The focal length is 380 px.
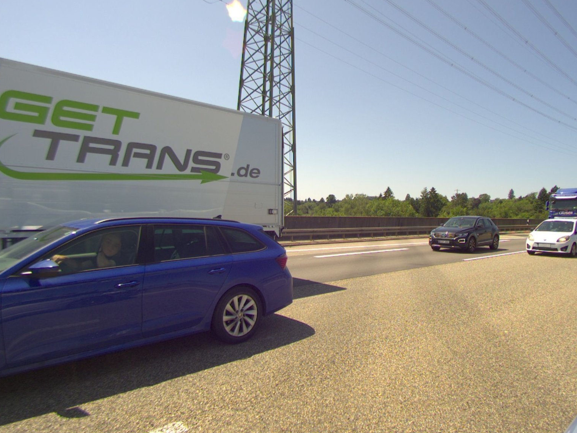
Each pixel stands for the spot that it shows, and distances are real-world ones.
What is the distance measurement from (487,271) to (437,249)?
271 inches

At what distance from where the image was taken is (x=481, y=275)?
926 cm

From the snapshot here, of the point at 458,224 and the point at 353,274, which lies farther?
the point at 458,224

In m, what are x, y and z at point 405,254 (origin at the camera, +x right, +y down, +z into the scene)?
(4.50, 1.40, 14.26)

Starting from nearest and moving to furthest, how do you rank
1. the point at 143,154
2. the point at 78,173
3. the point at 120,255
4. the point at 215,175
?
the point at 120,255
the point at 78,173
the point at 143,154
the point at 215,175

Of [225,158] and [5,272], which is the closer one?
[5,272]

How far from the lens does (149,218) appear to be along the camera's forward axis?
407 centimetres

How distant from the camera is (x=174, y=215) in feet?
14.9

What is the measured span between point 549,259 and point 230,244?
505 inches

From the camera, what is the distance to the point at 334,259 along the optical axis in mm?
12627

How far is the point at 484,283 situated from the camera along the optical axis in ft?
27.1

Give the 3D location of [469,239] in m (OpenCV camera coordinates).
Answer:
(7.57, 0.94, 15.49)

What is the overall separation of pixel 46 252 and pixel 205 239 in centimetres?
156

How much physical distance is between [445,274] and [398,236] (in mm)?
15699

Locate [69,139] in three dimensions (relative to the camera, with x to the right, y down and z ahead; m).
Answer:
(-3.45, -1.18, 6.03)

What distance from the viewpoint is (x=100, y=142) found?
20.7 feet

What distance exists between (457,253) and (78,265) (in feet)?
46.0

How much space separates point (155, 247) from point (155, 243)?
0.05m

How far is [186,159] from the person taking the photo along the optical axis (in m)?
7.27

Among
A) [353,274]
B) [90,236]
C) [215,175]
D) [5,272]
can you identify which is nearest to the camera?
[5,272]

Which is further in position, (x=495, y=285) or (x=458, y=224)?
(x=458, y=224)

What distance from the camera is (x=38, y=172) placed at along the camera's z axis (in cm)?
579

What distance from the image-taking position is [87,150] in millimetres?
6198
